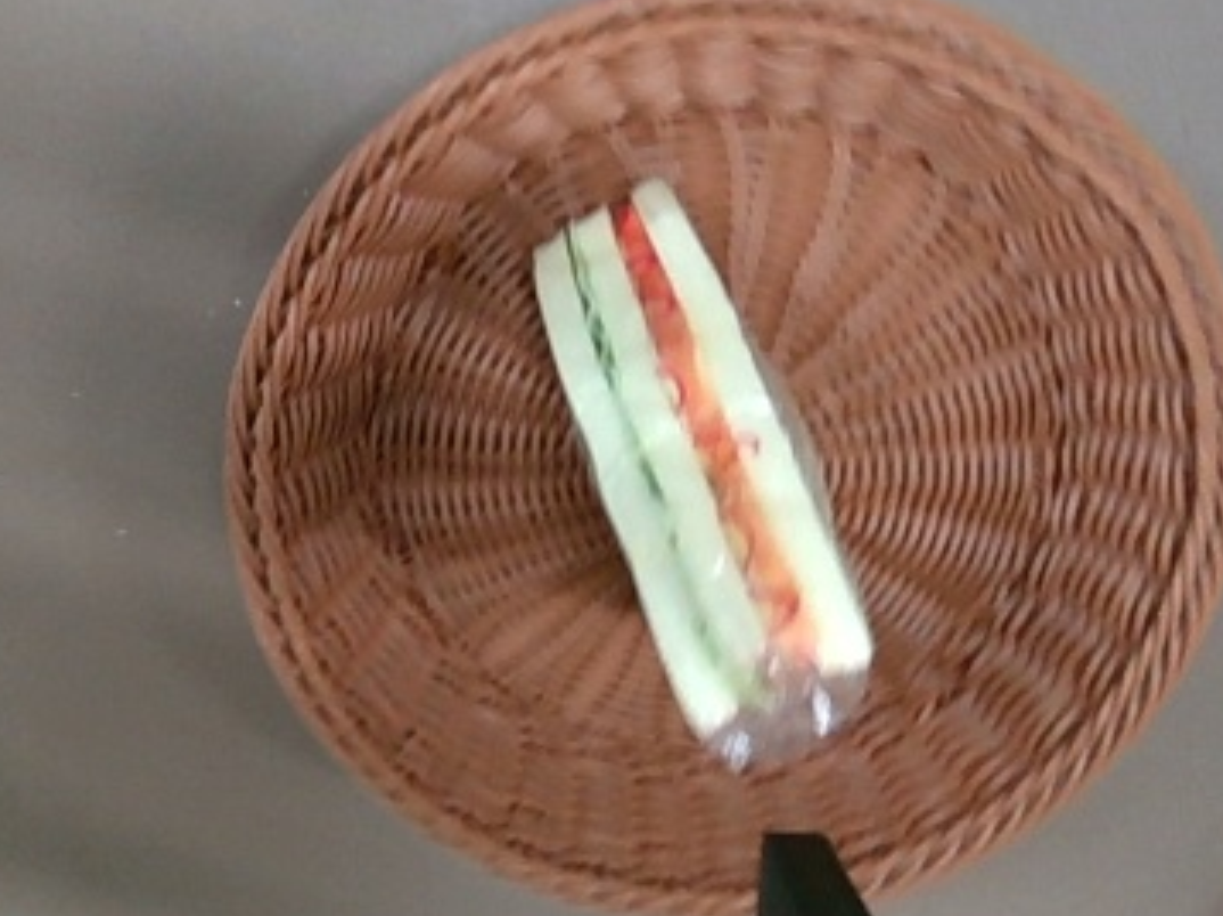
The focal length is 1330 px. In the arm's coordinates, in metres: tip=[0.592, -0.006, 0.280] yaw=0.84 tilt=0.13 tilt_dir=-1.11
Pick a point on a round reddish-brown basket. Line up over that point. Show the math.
Round reddish-brown basket: pixel (401, 616)
Going straight down, the gripper lands at: (474, 350)
Gap right in the picture ≈ -0.025 m
Gap up in the picture ≈ -0.090 m
Picture right, in the arm's axes = (cos(yaw), sin(yaw)) = (cos(0.84), sin(0.84)) = (0.667, 0.745)
Picture up, in the arm's axes = (-sin(yaw), cos(yaw)) = (-0.745, 0.667)
Move = gap right × picture right + gap up × picture up = -0.025 × (0.667, 0.745) + (-0.090) × (-0.745, 0.667) = (0.050, -0.079) m
Goal = tip + move = (0.592, -0.006) + (0.050, -0.079) = (0.642, -0.085) m
Distance to move = √(0.050² + (-0.079)²) = 0.093 m
Lined up before the move (within 0.02 m)? 0.093 ≥ 0.02, so no
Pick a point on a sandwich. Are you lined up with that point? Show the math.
Sandwich: pixel (702, 483)
Going straight down, the gripper lands at: (474, 350)
Gap right in the picture ≈ 0.062 m
Gap up in the picture ≈ -0.015 m
Picture right, in the arm's axes = (cos(yaw), sin(yaw)) = (cos(0.84), sin(0.84)) = (0.667, 0.745)
Picture up, in the arm's axes = (-sin(yaw), cos(yaw)) = (-0.745, 0.667)
Move = gap right × picture right + gap up × picture up = 0.062 × (0.667, 0.745) + (-0.015) × (-0.745, 0.667) = (0.053, 0.036) m
Goal = tip + move = (0.592, -0.006) + (0.053, 0.036) = (0.645, 0.030) m
Distance to move = √(0.053² + 0.036²) = 0.064 m
Lined up (within 0.02 m)? 0.064 ≥ 0.02, so no
